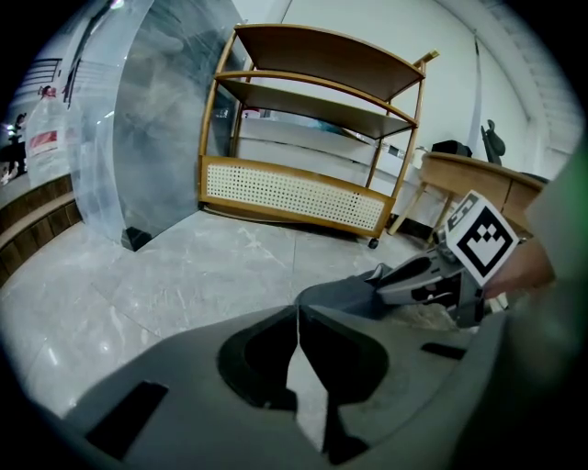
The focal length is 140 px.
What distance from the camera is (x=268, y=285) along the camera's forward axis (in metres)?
0.251

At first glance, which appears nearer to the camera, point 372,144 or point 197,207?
point 197,207

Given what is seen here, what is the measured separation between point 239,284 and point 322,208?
305 mm

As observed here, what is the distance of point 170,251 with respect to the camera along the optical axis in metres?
0.255

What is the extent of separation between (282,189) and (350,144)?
42.3 centimetres

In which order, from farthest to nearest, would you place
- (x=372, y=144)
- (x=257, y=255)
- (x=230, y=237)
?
(x=372, y=144) → (x=230, y=237) → (x=257, y=255)

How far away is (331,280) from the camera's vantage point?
29.4 centimetres

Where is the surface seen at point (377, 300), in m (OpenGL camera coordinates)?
(0.125, -0.100, -0.183)

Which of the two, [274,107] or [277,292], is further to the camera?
[274,107]

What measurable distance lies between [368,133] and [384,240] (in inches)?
18.88

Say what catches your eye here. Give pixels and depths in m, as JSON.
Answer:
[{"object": "wooden shelf trolley", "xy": [295, 193], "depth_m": 0.393}]

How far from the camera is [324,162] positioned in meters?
0.597

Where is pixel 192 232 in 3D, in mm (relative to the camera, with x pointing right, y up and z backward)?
(-287, 8, -337)

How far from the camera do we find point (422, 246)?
622 mm

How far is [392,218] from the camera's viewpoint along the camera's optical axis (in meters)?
0.699

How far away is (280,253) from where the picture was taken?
34.4 cm

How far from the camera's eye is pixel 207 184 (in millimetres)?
387

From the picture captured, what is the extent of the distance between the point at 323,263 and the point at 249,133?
638 millimetres
